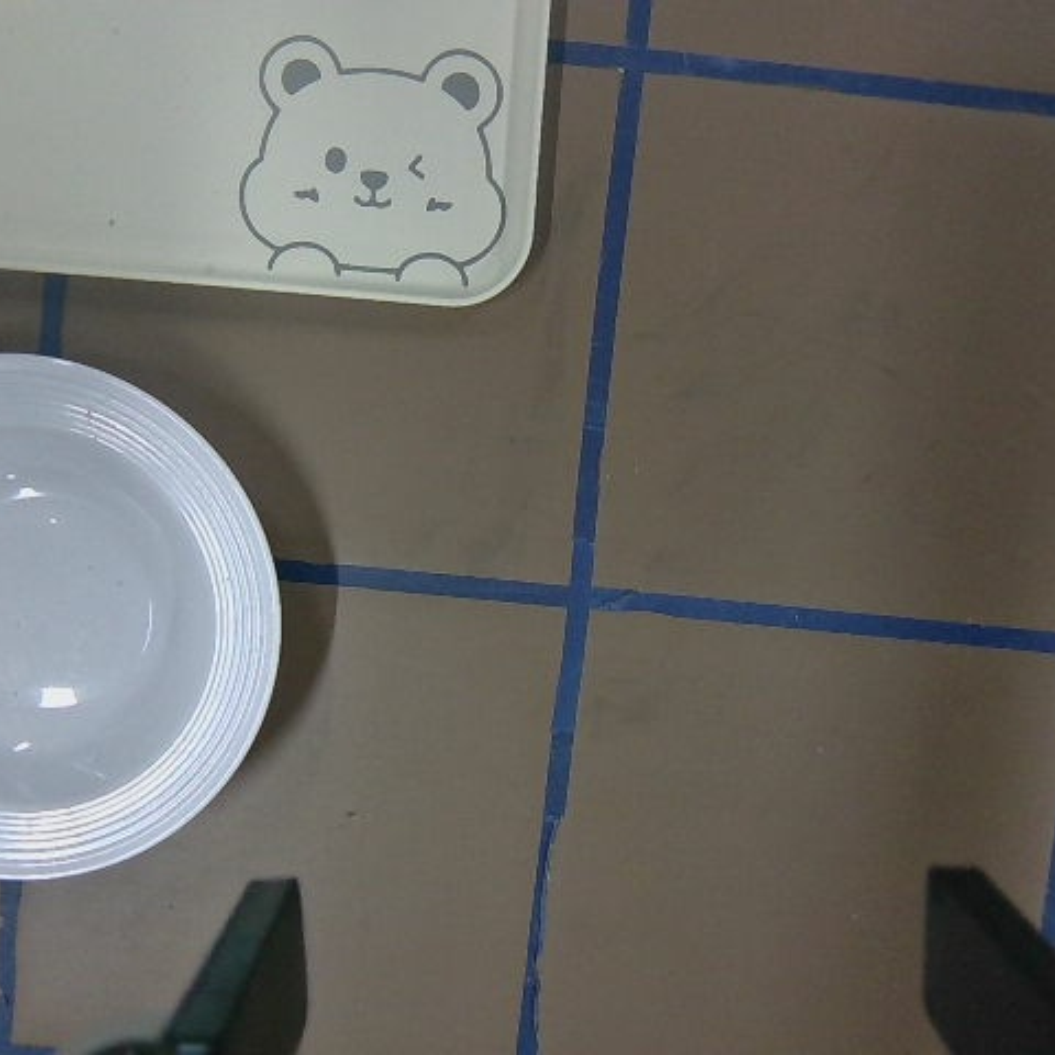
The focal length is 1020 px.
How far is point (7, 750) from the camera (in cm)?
45.4
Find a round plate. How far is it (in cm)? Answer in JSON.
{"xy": [51, 631], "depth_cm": 45.8}
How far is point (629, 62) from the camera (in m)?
0.448
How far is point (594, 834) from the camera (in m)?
0.474
